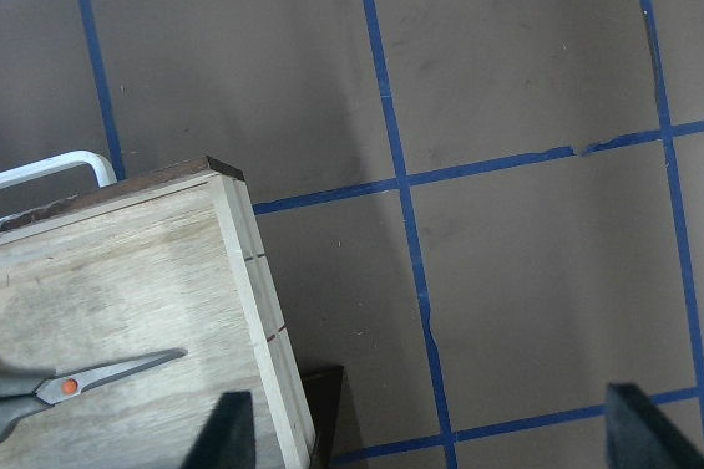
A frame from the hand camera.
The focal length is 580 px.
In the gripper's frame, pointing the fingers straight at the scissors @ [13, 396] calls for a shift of 269 mm left and 108 mm down.
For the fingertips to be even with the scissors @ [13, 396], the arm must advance 224 mm.
